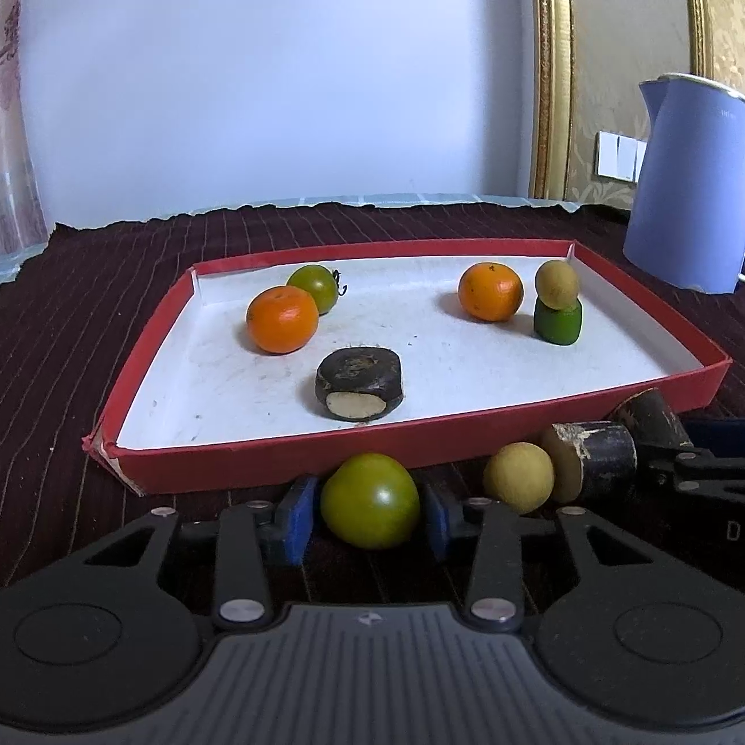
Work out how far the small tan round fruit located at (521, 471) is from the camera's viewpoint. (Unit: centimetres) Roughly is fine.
15 centimetres.
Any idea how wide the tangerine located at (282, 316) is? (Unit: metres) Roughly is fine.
0.04 metres.
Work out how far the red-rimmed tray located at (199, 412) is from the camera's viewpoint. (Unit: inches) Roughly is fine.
8 inches.
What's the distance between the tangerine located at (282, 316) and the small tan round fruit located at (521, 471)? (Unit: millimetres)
155 millimetres.
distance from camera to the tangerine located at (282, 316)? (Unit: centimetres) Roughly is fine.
24 centimetres.
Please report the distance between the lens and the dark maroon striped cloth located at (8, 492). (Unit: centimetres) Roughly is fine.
16 centimetres.
